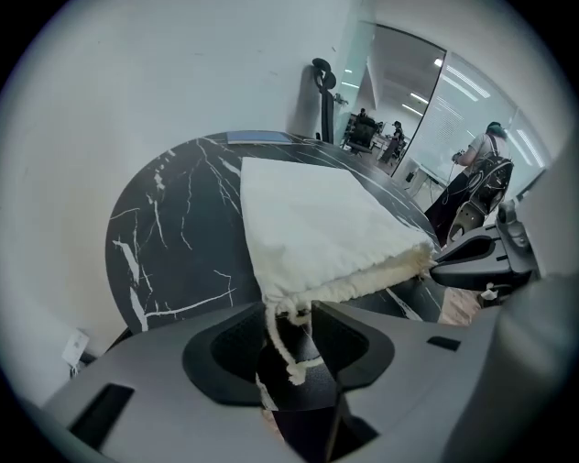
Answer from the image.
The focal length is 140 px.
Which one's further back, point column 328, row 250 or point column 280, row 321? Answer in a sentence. Comparing point column 328, row 250 with point column 280, row 321, the object at greater depth is point column 328, row 250.
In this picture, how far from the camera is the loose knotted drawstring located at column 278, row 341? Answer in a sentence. The depth of the loose knotted drawstring located at column 278, row 341 is 0.105 m.
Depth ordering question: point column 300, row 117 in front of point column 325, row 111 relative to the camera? No
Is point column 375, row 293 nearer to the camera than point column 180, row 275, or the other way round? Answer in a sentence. Between point column 180, row 275 and point column 375, row 293, the one closer to the camera is point column 180, row 275.
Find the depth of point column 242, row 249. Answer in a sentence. From the lens, point column 242, row 249 is about 0.145 m away.
